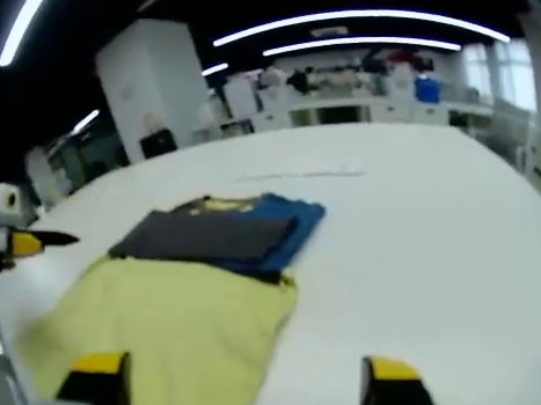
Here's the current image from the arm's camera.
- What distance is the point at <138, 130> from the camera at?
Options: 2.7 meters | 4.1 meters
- 2.7 meters
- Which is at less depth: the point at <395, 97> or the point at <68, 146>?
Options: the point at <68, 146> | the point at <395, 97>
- the point at <395, 97>
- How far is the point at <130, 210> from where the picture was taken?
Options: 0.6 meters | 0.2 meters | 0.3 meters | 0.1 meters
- 0.6 meters
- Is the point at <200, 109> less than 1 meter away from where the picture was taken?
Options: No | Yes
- No
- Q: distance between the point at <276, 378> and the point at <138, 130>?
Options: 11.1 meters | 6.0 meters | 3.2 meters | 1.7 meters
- 3.2 meters
